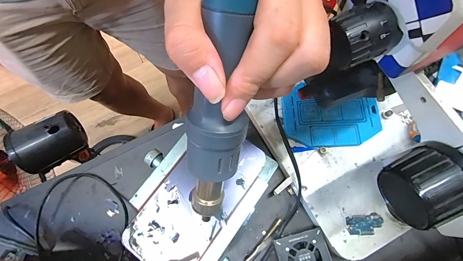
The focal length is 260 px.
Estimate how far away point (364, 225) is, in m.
0.29
